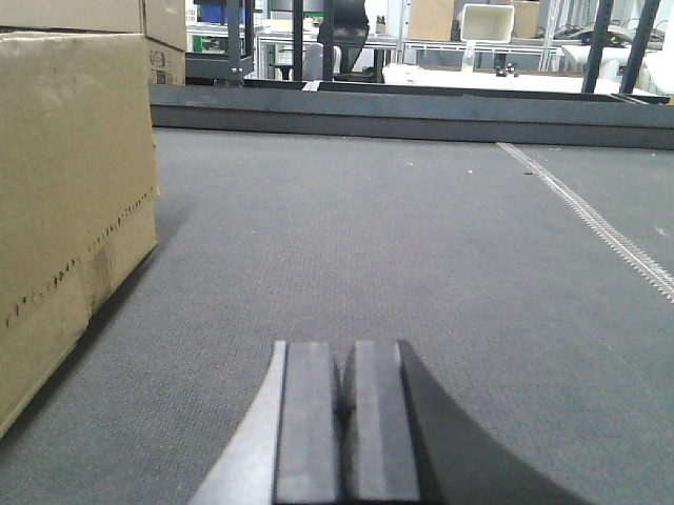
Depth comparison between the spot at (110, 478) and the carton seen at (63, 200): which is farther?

carton seen at (63, 200)

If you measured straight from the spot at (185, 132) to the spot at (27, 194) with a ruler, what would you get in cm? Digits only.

72.9

